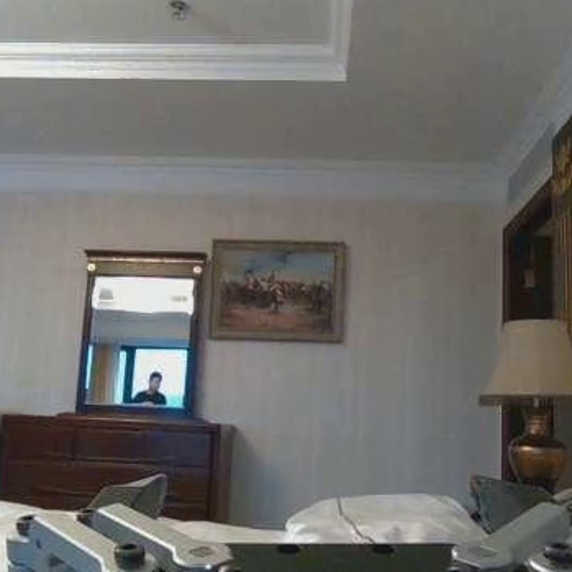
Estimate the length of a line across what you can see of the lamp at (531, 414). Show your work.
Actual size ≈ 58.7 cm
Opposite edges: (513, 471), (561, 322)
Size in the image = √((561 - 513)² + (471 - 322)²) = 157 px
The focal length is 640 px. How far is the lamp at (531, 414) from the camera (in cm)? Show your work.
Distance = focal length · actual size / size in the image = 640 · 58.7 / 157 = 239.3 cm
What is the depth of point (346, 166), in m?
3.87
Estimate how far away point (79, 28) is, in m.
2.82
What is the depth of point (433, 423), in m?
3.66
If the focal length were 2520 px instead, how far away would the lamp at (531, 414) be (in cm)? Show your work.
Distance = focal length · actual size / size in the image = 2520 · 58.7 / 157 = 942.2 cm
